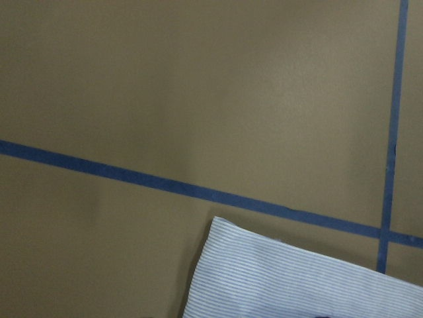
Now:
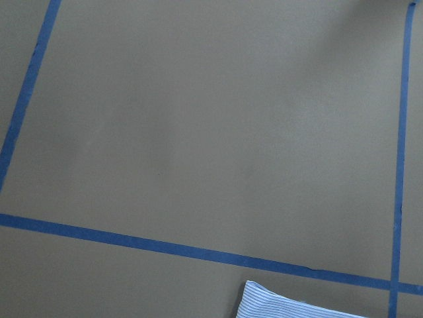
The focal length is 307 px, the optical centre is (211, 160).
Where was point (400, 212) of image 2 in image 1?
[394, 156]
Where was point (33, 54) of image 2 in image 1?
out of view
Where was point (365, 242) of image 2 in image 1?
[355, 186]
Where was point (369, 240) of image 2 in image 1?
[359, 184]
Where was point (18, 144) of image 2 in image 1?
out of view
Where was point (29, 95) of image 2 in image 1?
out of view
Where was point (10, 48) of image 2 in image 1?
out of view
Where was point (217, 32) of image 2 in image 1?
out of view
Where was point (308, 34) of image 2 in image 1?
out of view
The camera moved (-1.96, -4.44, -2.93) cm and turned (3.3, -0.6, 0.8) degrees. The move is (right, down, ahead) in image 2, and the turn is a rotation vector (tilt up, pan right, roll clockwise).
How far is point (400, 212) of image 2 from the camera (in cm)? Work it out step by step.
Same point in image 1: (394, 156)
Lens distortion: small
Without the rotation = (394, 156) rotated by (-3.3, 0.6, -0.8) degrees = (399, 171)
Parallax in y = 171 - 212 = -41 px
Pixels from centre = 171 - 160 = 11 px
Depth = (focal length * move down - pixels from centre * move ahead) / parallax = (307 * (-4.44) - 11 * (-2.93)) / (-41) = (-1363.08 - (-32.23)) / (-41) = -1330.85 / (-41) = 32.5 cm
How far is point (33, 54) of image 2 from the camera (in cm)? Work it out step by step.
Same point in image 1: out of view, so can't triangulate
Depth by eye: about 27.9 cm
